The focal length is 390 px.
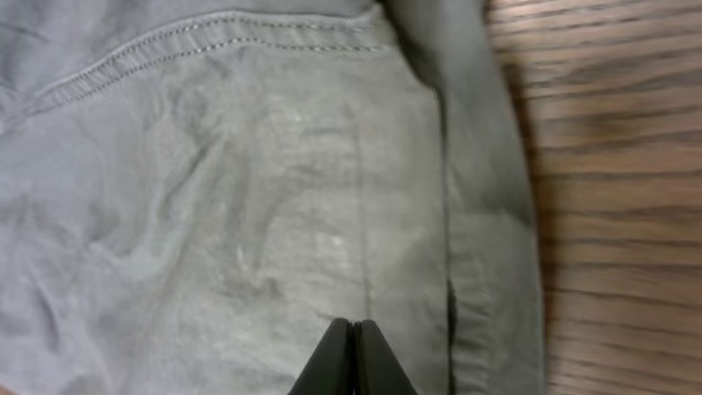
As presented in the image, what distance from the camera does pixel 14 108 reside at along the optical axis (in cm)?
24.3

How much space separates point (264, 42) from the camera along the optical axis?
151 mm

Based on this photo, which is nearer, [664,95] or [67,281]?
[664,95]

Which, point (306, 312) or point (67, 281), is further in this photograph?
point (67, 281)

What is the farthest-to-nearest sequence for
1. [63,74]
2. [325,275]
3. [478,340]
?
[63,74], [325,275], [478,340]

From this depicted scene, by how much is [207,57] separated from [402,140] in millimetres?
93

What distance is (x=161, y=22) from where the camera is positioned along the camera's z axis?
0.561 ft

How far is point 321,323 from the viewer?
6.80 inches

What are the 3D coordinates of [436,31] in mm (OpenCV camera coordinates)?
(28, -54, 124)

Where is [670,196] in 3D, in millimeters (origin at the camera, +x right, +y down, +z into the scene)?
(92, 0, 110)

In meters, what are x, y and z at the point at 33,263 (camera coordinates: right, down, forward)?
(-0.218, 0.046, 0.264)

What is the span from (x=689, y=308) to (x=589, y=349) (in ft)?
0.105

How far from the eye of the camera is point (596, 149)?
0.114 metres

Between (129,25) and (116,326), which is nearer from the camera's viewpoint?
(129,25)

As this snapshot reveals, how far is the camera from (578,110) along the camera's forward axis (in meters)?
0.114

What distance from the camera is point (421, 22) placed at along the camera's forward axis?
0.411 ft

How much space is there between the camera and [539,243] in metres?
0.129

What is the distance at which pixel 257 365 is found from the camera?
19.2cm

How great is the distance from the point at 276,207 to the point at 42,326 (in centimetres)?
23.0

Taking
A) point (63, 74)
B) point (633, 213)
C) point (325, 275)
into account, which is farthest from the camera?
point (63, 74)

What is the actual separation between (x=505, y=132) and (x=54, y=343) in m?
0.322

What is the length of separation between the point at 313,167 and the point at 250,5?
0.220 ft

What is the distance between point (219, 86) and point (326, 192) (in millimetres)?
66
